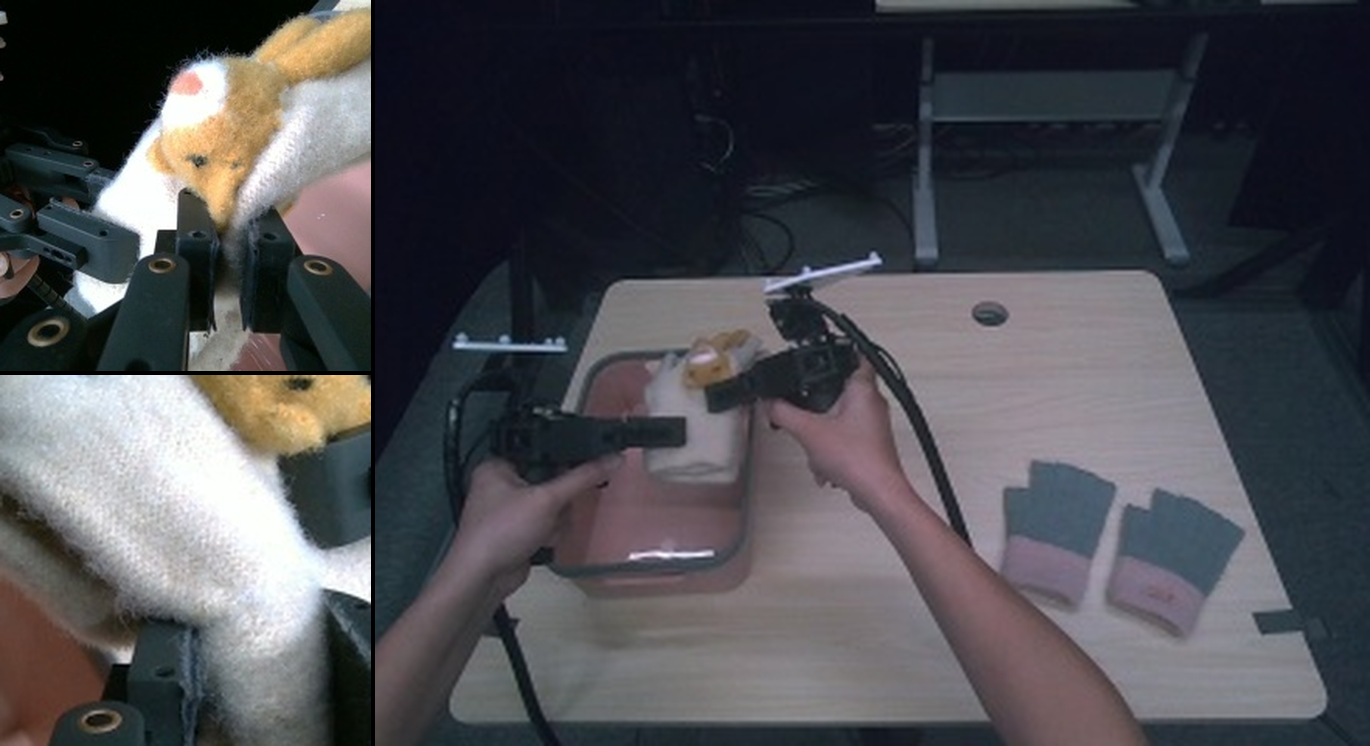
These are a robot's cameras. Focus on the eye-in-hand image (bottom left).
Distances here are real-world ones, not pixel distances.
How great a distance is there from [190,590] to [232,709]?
2.1cm

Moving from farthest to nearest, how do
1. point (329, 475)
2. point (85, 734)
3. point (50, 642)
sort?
point (50, 642) > point (329, 475) > point (85, 734)

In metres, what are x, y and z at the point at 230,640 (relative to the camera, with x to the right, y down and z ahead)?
(0.007, 0.013, 0.088)

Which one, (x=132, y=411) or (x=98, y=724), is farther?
(x=132, y=411)

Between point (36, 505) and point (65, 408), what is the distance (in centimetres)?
2.3

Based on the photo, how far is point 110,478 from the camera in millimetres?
85

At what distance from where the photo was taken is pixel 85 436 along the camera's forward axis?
8.8cm

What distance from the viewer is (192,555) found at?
8.6cm

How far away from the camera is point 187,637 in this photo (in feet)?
0.283

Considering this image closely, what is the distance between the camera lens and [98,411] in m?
0.101

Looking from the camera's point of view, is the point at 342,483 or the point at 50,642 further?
the point at 50,642

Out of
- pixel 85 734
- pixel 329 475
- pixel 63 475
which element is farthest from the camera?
pixel 329 475

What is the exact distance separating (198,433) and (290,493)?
0.099 feet

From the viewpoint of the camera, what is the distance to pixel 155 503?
3.36 inches

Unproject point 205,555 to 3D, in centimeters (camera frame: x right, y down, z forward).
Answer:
(0.3, -0.1, 8.6)

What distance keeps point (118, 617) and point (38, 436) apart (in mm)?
33

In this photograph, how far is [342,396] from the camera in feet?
0.408

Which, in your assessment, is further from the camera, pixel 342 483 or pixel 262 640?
pixel 342 483

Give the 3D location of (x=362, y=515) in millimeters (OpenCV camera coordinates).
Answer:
(41, -10, 126)

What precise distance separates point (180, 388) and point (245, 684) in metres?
0.063

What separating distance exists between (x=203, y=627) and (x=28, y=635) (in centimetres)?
16.7

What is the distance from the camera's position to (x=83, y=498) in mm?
85

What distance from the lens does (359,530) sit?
0.416 ft
